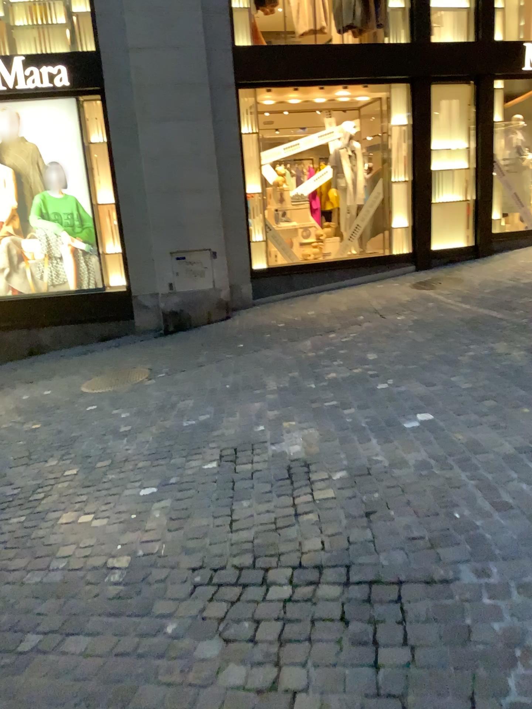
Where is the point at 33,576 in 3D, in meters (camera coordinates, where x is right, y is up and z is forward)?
(-1.01, -1.00, 2.57)

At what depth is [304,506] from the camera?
2773mm

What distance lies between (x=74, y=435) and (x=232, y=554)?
8.03 ft

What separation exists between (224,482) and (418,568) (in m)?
1.29

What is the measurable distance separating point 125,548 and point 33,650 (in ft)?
2.15

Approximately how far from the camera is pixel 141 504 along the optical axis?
3.10m

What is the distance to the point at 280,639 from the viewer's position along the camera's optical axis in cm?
192

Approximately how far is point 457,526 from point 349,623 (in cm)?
70

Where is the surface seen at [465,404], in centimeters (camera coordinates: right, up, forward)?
(126, -36, 369)

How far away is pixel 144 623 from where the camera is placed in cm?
211

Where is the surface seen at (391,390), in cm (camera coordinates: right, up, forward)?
(91, -32, 424)

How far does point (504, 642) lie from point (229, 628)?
34.5 inches

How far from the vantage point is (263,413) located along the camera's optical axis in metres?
4.25

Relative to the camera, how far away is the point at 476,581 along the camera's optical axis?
6.70 feet

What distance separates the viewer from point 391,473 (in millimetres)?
2959

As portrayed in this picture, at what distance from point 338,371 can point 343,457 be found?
174cm

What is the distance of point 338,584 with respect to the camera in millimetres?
2160

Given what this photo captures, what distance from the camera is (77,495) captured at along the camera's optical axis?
3.35 m
